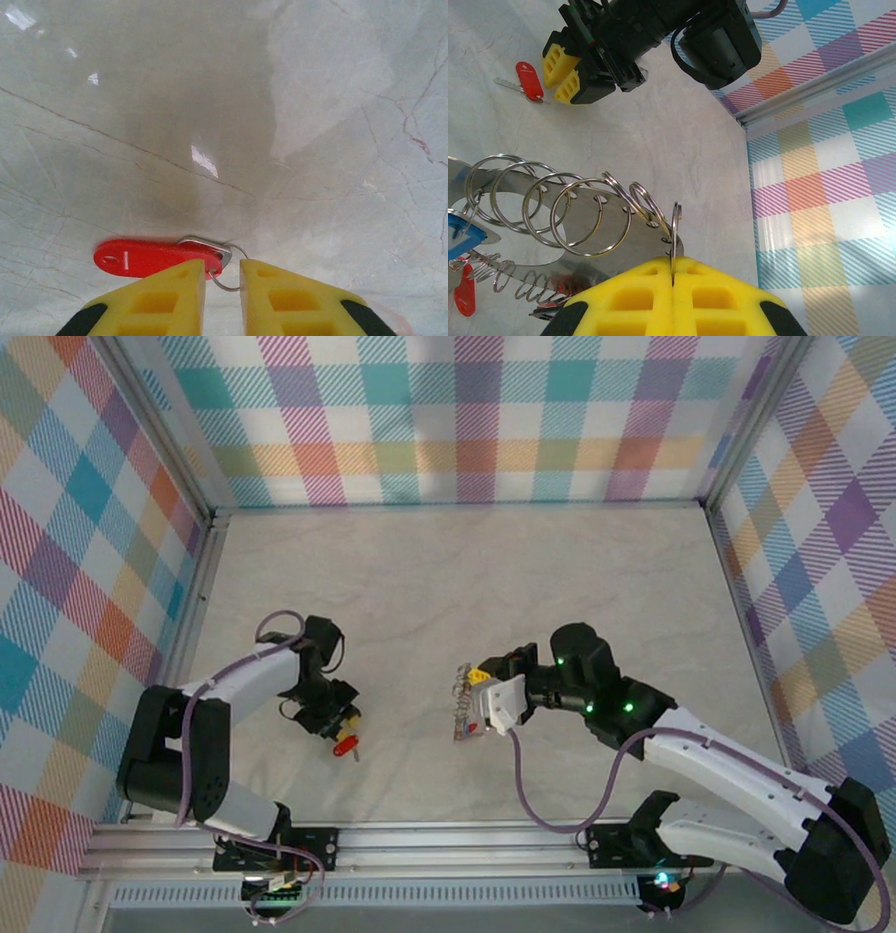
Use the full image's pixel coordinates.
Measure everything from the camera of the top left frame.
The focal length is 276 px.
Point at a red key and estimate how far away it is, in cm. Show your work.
Location: (150, 256)
Endpoints: (94, 255), (231, 257)
Apparent span = sqrt((231 - 94)**2 + (257 - 255)**2) = 137 px
Actual span ~ 5.3 cm
Distance from the camera = focal length * actual span / apparent span = 276 * 5.3 / 137 = 10.7 cm
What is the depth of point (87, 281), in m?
0.115
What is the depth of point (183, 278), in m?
0.076
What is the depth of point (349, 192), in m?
0.096
